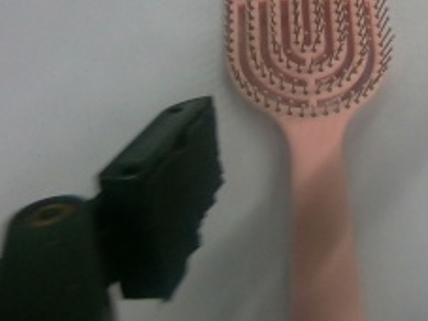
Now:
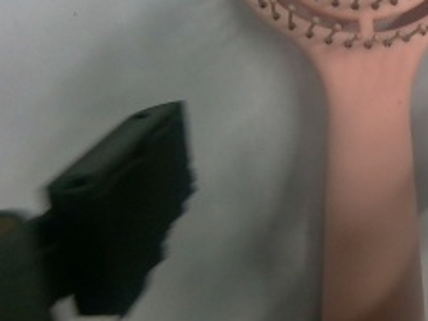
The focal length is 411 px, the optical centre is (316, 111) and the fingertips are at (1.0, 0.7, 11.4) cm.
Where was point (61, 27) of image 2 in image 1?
[115, 113]
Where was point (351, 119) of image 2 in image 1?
[304, 160]
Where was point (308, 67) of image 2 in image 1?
[277, 132]
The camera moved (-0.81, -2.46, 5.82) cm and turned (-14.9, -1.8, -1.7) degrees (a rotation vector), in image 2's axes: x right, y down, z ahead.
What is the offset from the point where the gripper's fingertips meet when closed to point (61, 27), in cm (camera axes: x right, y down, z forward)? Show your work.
Same point in image 1: (115, 113)
Lens distortion: small
With the camera's turn undone = (115, 113) rotated by (14.9, 1.8, 1.7) degrees = (126, -1)
Parallax in x = 126 − 61 = 65 px
Pixels from centre = 126 − 316 = -190 px
Depth = (focal length × move right − pixels from centre × move ahead) ÷ parallax = (411 × (-0.81) − (-190) × 5.82) ÷ 65 = (-332.91 − (-1105.8)) ÷ 65 = 772.89 ÷ 65 = 11.9 cm
Right of the camera = (x − centre x) × depth ÷ focal length = (61 − 316) × 11.9 ÷ 411 = -7.4 cm
Down from the camera = (y − centre y) × depth ÷ focal length = (27 − 111) × 11.9 ÷ 411 = -2.4 cm
Offset = (right, down, depth) − fingertips = (-7.4, -2.4, 11.9) − (1.0, 0.7, 11.4) = (-8.4, -3.1, 0.5) cm
Would closing now pinch that exact spot? no
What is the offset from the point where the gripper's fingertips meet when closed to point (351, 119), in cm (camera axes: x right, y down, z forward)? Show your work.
Same point in image 1: (304, 160)
Lens distortion: small
With the camera's turn undone = (304, 160) rotated by (14.9, 1.8, 1.7) degrees = (317, 52)
Parallax in y = 52 − 119 = -67 px
Pixels from centre = 52 − 111 = -59 px
Depth = (focal length × move down − pixels from centre × move ahead) ÷ parallax = (411 × (-2.46) − (-59) × 5.82) ÷ (-67) = (-1011.06 − (-343.38)) ÷ (-67) = -667.68 ÷ (-67) = 10.0 cm
Right of the camera = (x − centre x) × depth ÷ focal length = (351 − 316) × 10.0 ÷ 411 = 0.9 cm
Down from the camera = (y − centre y) × depth ÷ focal length = (119 − 111) × 10.0 ÷ 411 = 0.2 cm
Offset = (right, down, depth) − fingertips = (0.9, 0.2, 10.0) − (1.0, 0.7, 11.4) = (-0.1, -0.5, -1.4) cm
Would closing now pinch that exact spot? yes
